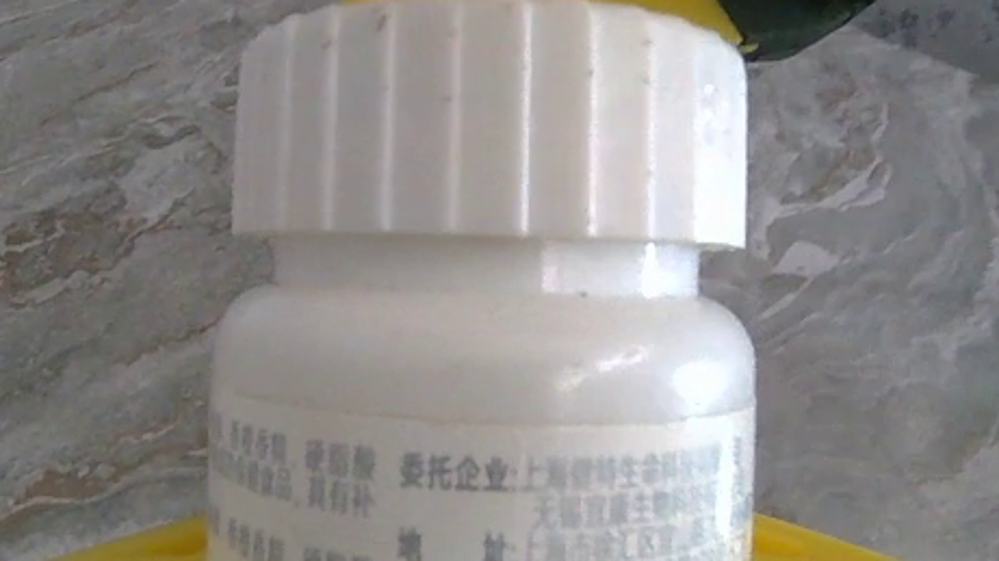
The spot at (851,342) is 0.000 m above the table.
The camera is 0.273 m above the table.
